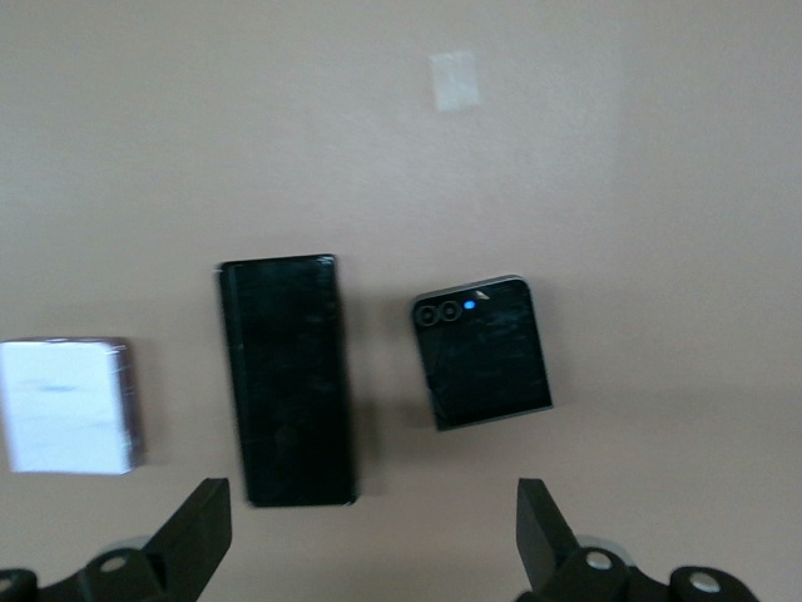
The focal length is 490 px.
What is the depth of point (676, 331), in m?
0.29
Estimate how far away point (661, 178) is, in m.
0.28
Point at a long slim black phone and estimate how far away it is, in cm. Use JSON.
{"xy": [286, 378], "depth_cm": 29.5}
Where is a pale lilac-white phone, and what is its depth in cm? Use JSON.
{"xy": [67, 404], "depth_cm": 29.8}
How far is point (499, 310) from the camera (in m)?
0.28
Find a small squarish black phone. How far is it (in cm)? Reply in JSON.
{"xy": [483, 355], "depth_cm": 28.7}
